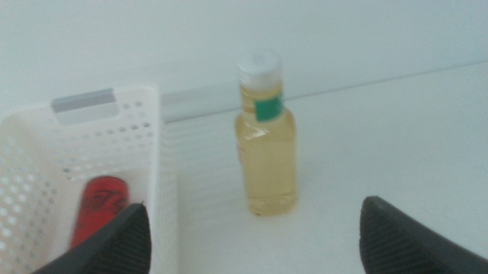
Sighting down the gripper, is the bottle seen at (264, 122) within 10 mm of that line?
Nope.
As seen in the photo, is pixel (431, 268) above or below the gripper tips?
Pixel (431, 268) appears below the gripper tips in the photo.
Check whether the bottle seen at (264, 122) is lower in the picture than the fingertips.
Nope.
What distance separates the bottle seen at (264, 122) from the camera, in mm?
The bottle seen at (264, 122) sits about 318 mm away.
